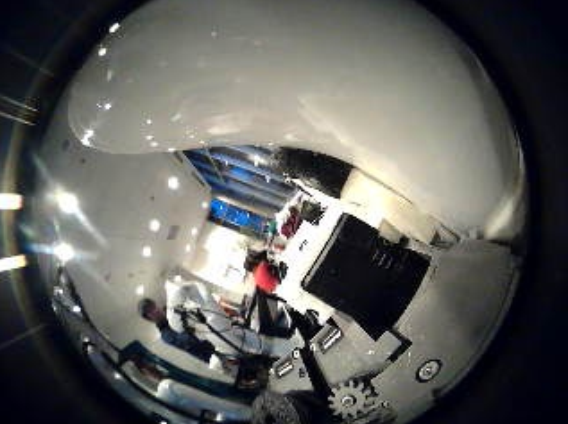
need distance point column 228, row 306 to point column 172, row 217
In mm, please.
4631 mm
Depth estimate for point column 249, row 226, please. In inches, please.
271.7 in
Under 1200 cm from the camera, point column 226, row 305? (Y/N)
Y
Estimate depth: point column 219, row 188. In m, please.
6.386 m
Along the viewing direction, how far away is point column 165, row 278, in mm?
3877 mm
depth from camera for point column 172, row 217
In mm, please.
3951 mm
